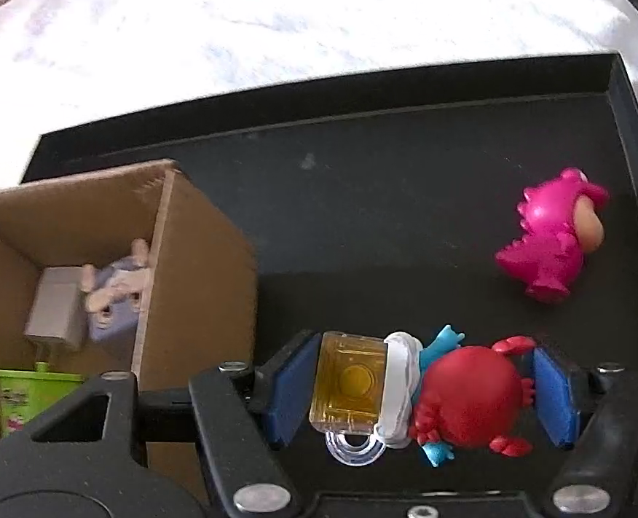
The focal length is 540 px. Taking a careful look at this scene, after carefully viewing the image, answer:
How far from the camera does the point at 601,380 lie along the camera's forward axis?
86 millimetres

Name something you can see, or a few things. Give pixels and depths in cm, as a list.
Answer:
- black tray (620,84): 24.4 cm
- red crab toy (470,401): 11.3 cm

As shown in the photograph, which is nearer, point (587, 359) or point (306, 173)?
point (587, 359)

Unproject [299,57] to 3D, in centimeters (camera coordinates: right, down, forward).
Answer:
(-1.7, -14.0, 36.5)

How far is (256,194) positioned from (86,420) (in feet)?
0.766

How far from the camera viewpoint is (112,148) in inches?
14.11

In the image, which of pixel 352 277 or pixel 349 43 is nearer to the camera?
pixel 352 277

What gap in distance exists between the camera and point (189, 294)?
0.201 meters

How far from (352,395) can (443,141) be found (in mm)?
201

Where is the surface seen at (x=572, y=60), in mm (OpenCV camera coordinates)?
(135, -108, 256)

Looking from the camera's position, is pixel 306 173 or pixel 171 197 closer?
pixel 171 197

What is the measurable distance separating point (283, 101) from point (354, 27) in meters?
0.099

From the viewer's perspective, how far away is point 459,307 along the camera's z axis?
0.245m

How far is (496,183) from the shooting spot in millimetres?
267

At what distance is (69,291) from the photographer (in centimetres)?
28.3

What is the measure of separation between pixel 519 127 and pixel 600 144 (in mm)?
46

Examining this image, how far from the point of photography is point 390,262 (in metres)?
0.266

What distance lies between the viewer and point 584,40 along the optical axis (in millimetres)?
289
